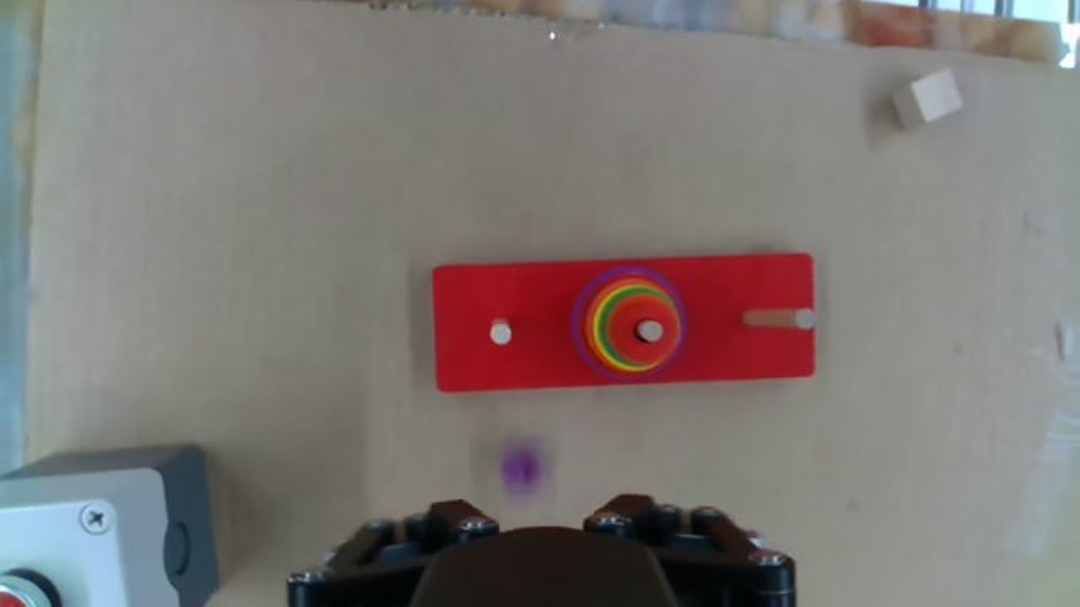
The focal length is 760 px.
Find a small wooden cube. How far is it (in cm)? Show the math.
Position in the image: (928, 102)
Endpoints: (918, 80), (936, 118)
Apparent size = sqrt((936 - 918)**2 + (118 - 80)**2) = 42 px
Actual size ~ 1.9 cm
Depth = focal length * actual size / apparent size = 760 * 1.9 / 42 = 34.4 cm
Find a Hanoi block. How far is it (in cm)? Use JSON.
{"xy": [631, 349], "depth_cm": 31.1}
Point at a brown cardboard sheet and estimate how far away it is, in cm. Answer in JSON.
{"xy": [253, 201], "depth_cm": 35.1}
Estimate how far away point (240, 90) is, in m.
0.349
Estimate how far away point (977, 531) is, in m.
0.384
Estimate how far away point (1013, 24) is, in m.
0.382
